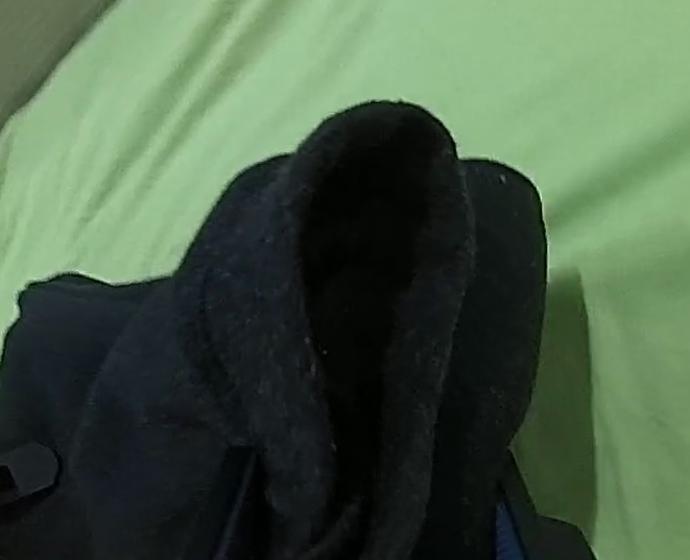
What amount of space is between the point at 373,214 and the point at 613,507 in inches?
3.70

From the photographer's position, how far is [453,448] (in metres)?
0.10

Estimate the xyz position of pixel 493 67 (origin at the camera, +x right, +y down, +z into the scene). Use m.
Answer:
(0.049, -0.072, 0.203)

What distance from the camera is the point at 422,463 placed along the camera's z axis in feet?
0.31

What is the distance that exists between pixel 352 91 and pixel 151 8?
8.62 inches

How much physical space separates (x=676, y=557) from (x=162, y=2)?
1.336 feet

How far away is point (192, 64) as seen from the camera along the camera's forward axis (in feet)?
1.10

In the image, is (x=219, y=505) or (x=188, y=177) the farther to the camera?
(x=188, y=177)

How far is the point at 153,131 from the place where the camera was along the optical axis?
0.35 m

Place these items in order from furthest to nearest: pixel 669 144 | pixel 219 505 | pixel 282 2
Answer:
pixel 282 2 → pixel 669 144 → pixel 219 505

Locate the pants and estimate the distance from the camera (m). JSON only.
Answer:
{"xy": [371, 290], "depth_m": 0.102}

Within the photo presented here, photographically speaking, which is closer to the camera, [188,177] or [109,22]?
[188,177]

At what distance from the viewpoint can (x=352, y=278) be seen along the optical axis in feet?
0.34

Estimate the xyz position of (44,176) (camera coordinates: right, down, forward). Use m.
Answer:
(-0.229, -0.079, 0.445)

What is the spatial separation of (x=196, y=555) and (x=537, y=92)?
165 millimetres

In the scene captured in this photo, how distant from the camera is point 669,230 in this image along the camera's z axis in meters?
0.15

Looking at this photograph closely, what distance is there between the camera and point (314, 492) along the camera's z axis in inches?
3.61

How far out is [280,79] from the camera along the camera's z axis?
284 millimetres
